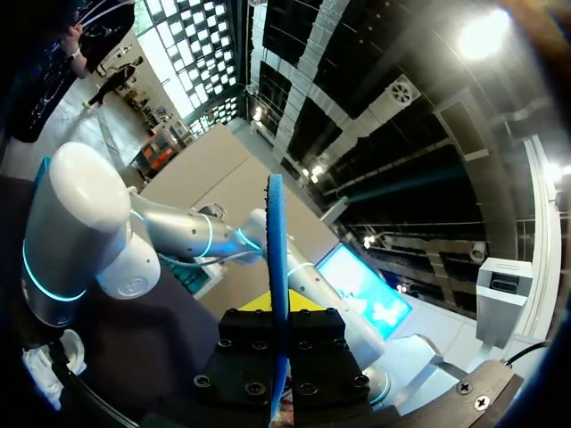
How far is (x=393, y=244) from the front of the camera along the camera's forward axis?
7858 millimetres

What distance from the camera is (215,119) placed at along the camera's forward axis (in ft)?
27.739

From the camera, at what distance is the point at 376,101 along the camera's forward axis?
3994mm

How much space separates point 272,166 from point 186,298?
376.44 inches

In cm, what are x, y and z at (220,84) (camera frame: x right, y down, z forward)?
(-313.1, -665.4, 722.3)

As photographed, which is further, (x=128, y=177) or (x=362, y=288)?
(x=128, y=177)

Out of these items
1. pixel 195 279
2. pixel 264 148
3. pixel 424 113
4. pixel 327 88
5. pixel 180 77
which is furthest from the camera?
pixel 264 148

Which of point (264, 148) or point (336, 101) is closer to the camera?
point (336, 101)

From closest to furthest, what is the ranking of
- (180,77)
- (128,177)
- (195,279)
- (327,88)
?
(195,279) < (128,177) < (327,88) < (180,77)

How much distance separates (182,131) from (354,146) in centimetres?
550.3

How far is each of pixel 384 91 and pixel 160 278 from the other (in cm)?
561.6

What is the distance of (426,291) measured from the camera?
6.897 m

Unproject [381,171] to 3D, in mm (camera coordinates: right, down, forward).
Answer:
(3455, -1667, 5928)

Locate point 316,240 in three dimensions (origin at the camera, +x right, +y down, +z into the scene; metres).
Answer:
(0.366, 0.248, 2.118)

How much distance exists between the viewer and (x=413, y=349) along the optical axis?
0.333 m

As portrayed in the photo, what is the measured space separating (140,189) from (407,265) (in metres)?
10.531

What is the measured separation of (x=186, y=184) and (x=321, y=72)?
5372 millimetres

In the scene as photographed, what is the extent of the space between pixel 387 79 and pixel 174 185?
5.260 m

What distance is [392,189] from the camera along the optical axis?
5.597m

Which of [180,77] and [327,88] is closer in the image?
[327,88]

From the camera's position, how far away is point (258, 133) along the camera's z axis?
9736 millimetres

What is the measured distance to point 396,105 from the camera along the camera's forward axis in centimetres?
360.8

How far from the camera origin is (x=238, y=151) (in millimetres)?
2358
